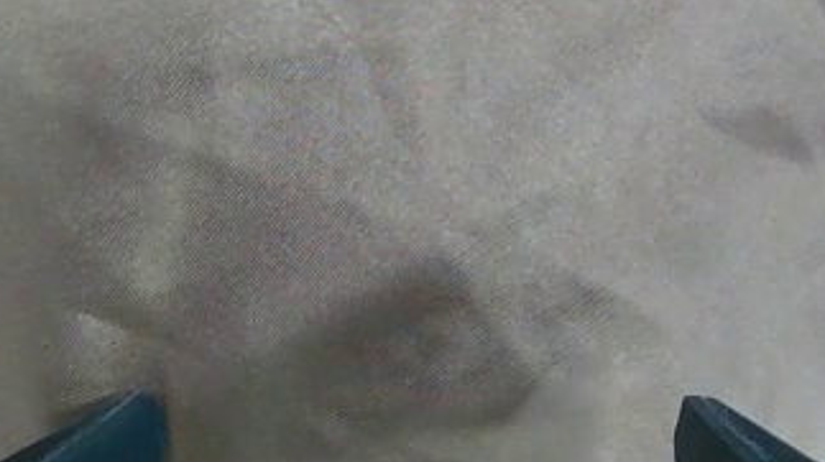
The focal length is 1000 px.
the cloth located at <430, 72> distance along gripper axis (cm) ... 4.2
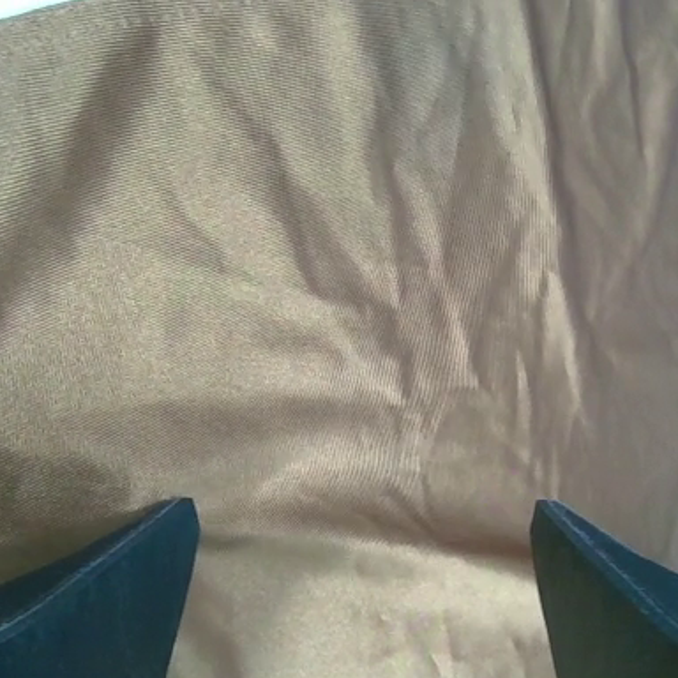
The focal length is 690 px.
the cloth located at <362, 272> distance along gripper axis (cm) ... 6.4
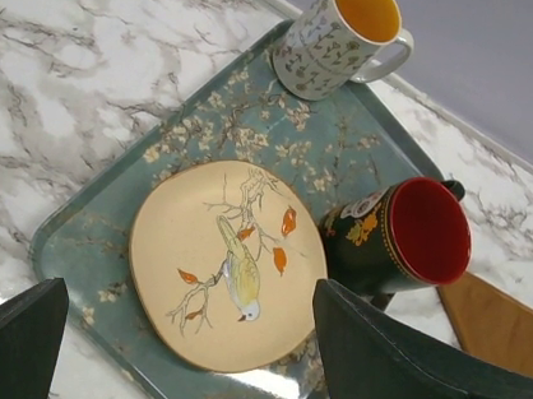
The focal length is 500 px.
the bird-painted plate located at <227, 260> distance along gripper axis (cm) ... 20.6
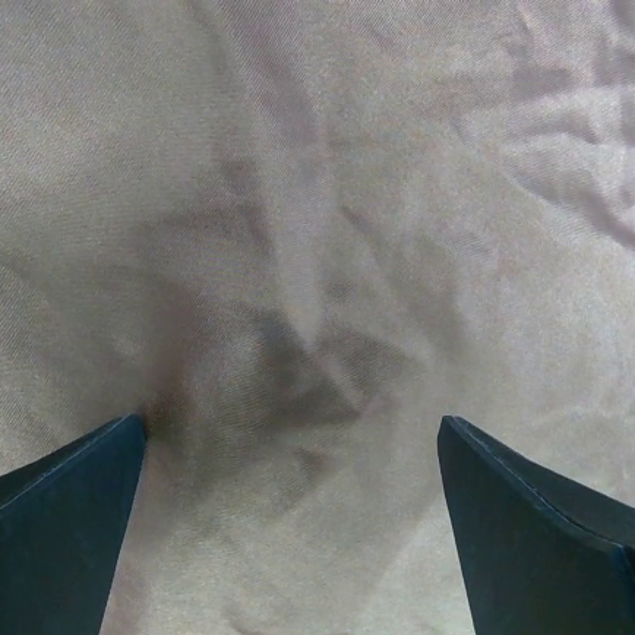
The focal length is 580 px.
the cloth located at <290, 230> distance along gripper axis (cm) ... 4.2
